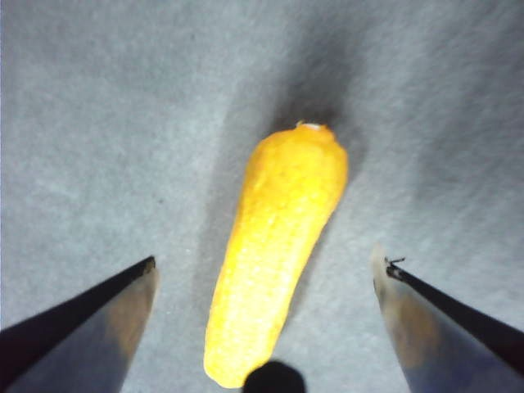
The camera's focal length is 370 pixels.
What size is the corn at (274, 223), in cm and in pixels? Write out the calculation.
Actual size ~ 12.7 cm
Opposite edges: (208, 374), (318, 125)
Size in the image = sqrt((318 - 208)**2 + (374 - 125)**2) = 272 px
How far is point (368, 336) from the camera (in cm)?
19.7
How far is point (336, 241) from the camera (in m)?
0.187
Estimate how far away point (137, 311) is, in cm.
11.2
